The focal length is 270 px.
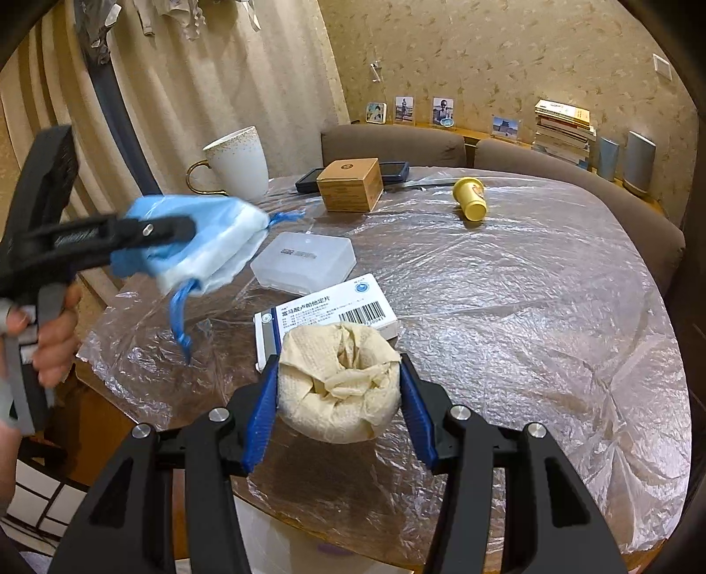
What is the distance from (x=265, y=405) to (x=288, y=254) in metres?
0.151

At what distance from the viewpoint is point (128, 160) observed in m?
0.825

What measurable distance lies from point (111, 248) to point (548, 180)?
1.571ft

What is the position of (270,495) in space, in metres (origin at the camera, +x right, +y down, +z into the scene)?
(-0.038, 0.107, 0.114)

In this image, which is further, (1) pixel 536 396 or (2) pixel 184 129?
(2) pixel 184 129

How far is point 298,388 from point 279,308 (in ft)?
0.322

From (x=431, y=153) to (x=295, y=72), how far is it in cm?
90.7

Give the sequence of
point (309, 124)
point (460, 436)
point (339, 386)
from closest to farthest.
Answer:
point (460, 436) → point (339, 386) → point (309, 124)

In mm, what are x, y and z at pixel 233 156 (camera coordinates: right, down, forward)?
(-155, -203, 332)

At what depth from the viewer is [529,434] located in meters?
0.055

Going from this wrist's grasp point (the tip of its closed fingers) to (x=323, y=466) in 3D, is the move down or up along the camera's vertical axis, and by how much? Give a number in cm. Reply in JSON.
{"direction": "down", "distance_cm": 5.2}

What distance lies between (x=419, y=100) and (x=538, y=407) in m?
1.477

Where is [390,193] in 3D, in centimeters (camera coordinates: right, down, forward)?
(5.9, -12.3, 30.3)

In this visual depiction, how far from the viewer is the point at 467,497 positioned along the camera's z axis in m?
0.042

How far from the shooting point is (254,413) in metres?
0.073

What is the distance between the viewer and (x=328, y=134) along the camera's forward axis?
139.7cm

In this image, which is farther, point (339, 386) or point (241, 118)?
point (241, 118)

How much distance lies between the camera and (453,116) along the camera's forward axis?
1.004 meters

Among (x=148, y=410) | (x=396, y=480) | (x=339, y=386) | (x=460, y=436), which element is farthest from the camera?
(x=148, y=410)

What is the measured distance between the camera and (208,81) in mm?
861

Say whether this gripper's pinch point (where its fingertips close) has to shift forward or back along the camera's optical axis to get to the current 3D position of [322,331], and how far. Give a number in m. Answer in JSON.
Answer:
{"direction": "back", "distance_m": 0.025}

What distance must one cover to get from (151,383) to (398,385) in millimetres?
202

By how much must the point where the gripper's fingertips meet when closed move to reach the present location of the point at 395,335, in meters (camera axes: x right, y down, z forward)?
(0.033, -0.012, 0.037)

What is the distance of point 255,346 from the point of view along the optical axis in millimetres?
185

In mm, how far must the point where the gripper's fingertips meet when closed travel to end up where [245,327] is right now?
104

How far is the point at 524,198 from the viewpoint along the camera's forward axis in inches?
9.73

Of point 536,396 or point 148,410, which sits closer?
point 536,396
